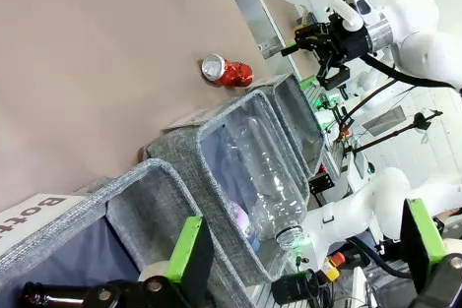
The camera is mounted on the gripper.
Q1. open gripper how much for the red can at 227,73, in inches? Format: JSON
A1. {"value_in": 1.9}

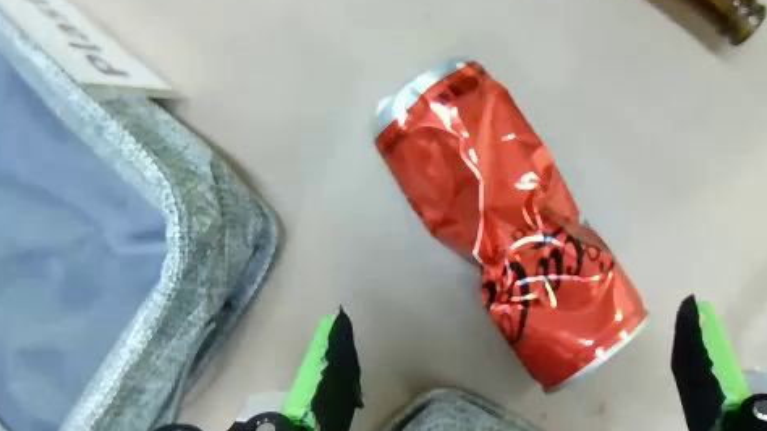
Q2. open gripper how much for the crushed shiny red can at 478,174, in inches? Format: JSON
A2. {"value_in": 1.8}

